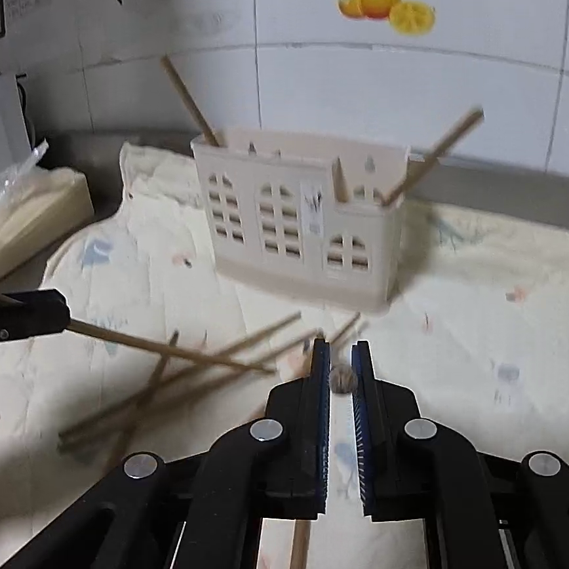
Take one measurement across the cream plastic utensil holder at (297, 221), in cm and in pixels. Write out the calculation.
True size ≈ 15.2 cm
Opposite edges: (281, 292), (304, 133)
Apparent size = √((304 - 281)² + (292 - 133)²) = 161 px
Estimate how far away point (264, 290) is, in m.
0.40
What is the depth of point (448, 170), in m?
0.39
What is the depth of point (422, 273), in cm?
41.5
